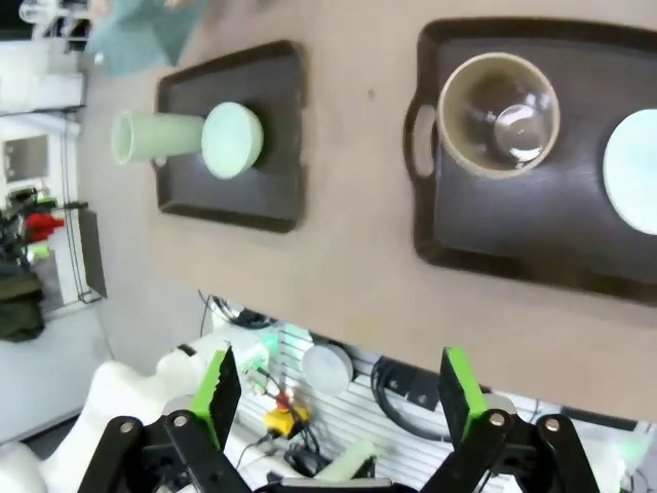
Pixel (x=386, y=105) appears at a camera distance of 44 centimetres.
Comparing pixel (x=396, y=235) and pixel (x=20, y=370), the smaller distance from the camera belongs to pixel (x=396, y=235).
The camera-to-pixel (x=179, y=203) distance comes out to 73 centimetres.
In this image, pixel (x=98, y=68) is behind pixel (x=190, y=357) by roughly 186 centimetres.
